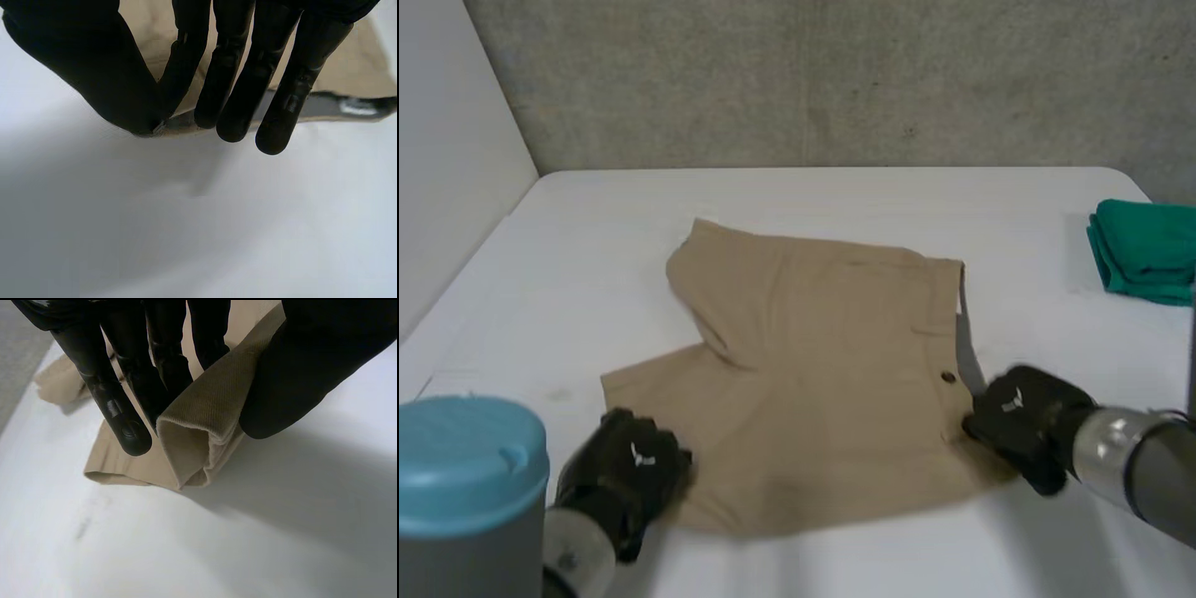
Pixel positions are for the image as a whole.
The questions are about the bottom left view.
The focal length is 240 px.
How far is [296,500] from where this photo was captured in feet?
0.522

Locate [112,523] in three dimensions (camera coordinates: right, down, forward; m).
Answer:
(-0.087, 0.072, 0.243)

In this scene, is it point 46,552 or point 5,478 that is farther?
point 5,478

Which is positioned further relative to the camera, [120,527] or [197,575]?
[120,527]

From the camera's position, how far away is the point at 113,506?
252 mm

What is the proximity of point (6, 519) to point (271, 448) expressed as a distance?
1.533ft

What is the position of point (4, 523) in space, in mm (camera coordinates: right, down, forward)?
(-330, 123, 410)

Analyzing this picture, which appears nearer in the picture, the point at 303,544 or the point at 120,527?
the point at 303,544

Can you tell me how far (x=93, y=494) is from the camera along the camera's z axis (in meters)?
0.280

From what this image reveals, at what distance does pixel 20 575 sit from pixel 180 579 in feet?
0.870

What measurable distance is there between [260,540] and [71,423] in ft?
1.142

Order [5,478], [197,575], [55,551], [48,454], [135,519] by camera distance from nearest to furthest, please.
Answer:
[197,575] → [135,519] → [55,551] → [48,454] → [5,478]

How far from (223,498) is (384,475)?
0.340ft

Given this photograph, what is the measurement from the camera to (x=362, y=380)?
165 mm

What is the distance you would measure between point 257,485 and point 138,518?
116 millimetres

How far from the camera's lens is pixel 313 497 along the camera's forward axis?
0.510ft

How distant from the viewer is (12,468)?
1.595 feet

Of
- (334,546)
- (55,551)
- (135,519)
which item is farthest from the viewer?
(55,551)

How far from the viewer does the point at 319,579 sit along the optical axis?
14.0 centimetres

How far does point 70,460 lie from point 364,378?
1.147 feet

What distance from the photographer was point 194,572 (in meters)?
0.176

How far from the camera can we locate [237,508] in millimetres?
178

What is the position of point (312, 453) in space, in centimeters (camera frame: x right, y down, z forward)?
(7.6, 0.1, 16.4)
